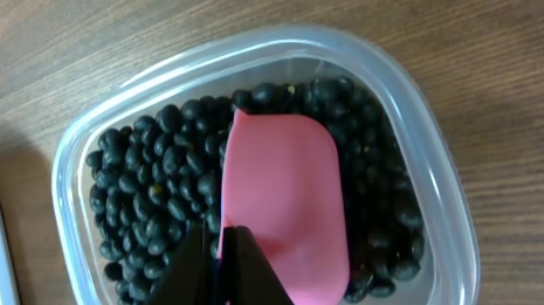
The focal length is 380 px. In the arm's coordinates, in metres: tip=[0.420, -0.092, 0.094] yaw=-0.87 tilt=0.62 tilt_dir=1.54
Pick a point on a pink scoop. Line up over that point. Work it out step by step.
Pink scoop: at (280, 178)
Spot straight below the gripper: (258, 216)
Gap right in the image ≈ 0.004 m
Gap up in the image ≈ 0.011 m
Image right, in the arm's axes = (cos(yaw), sin(yaw)) = (cos(-0.87), sin(-0.87)) = (0.645, -0.764)
Image up, in the arm's axes = (-sin(yaw), cos(yaw)) = (0.764, 0.645)
Move = gap right * image right + gap up * image up = 0.004 * (0.645, -0.764) + 0.011 * (0.764, 0.645) = (0.011, 0.004) m
Target = tip + move = (0.420, -0.092) + (0.011, 0.004) = (0.431, -0.088) m
Distance to move = sqrt(0.011^2 + 0.004^2) = 0.012 m
Lined up to begin with (within 0.02 m)? 0.012 < 0.02, so yes
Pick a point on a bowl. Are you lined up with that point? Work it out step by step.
Bowl: at (286, 54)
Spot straight below the gripper: (258, 216)
Gap right in the image ≈ 0.004 m
Gap up in the image ≈ 0.051 m
Image right, in the arm's axes = (cos(yaw), sin(yaw)) = (cos(-0.87), sin(-0.87)) = (0.645, -0.764)
Image up, in the arm's axes = (-sin(yaw), cos(yaw)) = (0.764, 0.645)
Move = gap right * image right + gap up * image up = 0.004 * (0.645, -0.764) + 0.051 * (0.764, 0.645) = (0.042, 0.030) m
Target = tip + move = (0.420, -0.092) + (0.042, 0.030) = (0.462, -0.062) m
Distance to move = sqrt(0.042^2 + 0.030^2) = 0.052 m
Lined up (within 0.02 m)? 0.052 >= 0.02, so no
